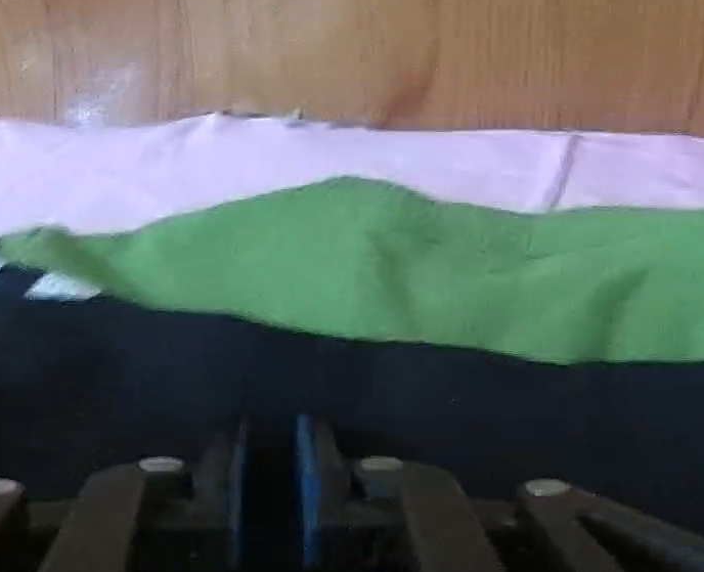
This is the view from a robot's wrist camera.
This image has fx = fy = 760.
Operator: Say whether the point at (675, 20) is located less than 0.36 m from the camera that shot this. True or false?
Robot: True.
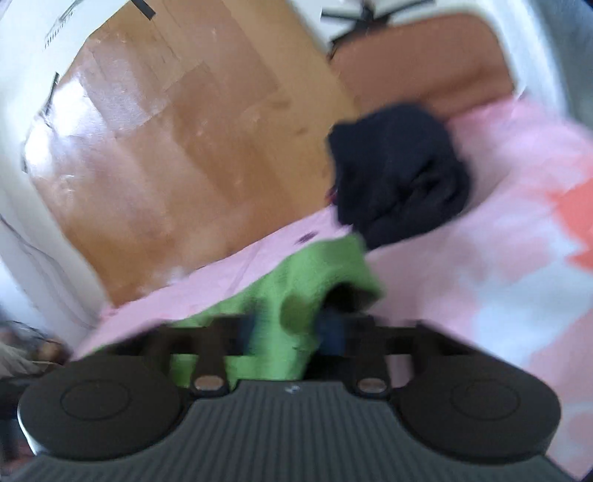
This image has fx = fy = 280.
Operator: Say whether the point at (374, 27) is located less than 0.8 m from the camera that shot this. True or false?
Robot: True.
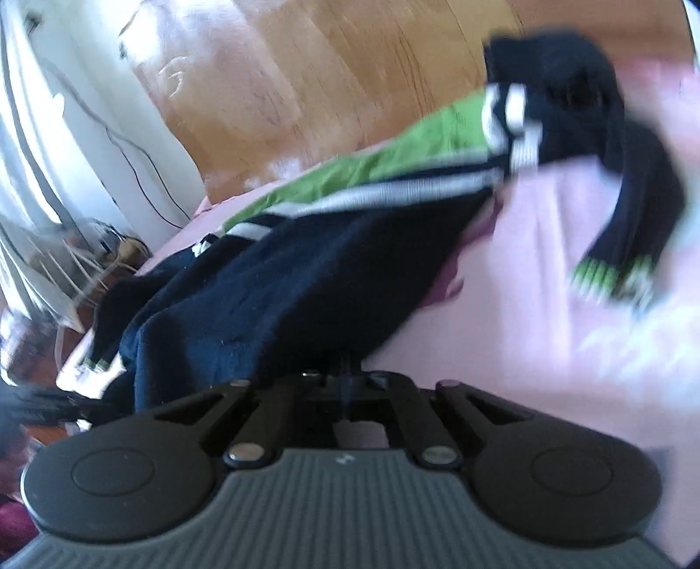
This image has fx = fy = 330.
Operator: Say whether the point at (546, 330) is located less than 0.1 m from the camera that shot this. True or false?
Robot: False.
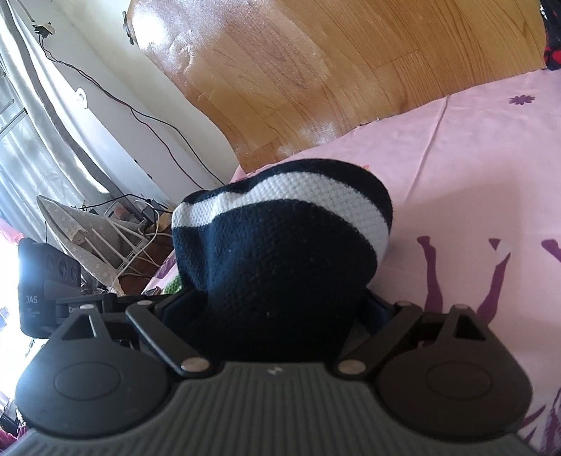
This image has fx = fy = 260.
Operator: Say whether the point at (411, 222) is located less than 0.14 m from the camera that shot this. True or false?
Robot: False.
